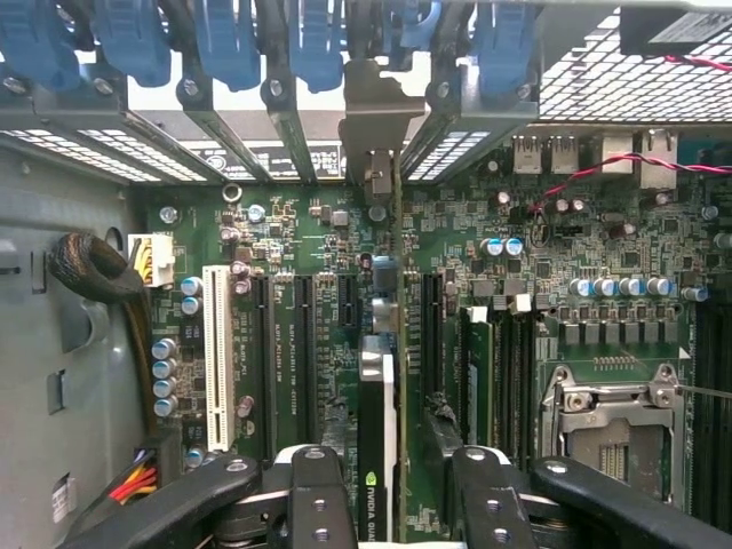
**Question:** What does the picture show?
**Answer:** A gripper reaching into an open computer case around a graphics card on a green motherboard.

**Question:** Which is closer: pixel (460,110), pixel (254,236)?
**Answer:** Pixel (460,110)

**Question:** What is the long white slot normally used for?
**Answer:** Plugging in an expansion card

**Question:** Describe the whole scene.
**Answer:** The inside of an open computer case is seen from above, with a green circuit board full of slots, capacitors and chips. A graphics card stands upright near the middle, and a metal CPU socket is at the right. Blue plastic clips line the top edge, and black gripper fingers reach in from the bottom.

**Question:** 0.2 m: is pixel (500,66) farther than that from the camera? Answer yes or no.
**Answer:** No

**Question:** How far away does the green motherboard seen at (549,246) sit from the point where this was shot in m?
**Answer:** 0.225 m

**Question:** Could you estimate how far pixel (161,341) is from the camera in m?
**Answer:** 0.213 m

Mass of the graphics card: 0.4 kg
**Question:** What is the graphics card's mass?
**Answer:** 0.4 kg

